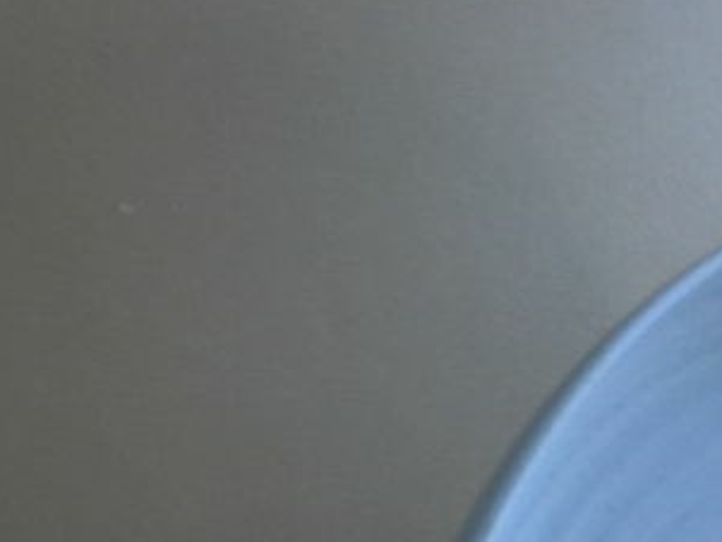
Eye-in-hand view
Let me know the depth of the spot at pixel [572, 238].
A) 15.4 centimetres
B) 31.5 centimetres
B
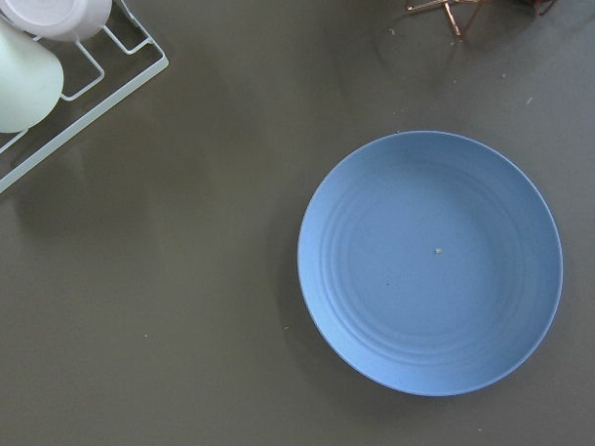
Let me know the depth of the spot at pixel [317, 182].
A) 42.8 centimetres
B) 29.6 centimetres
A
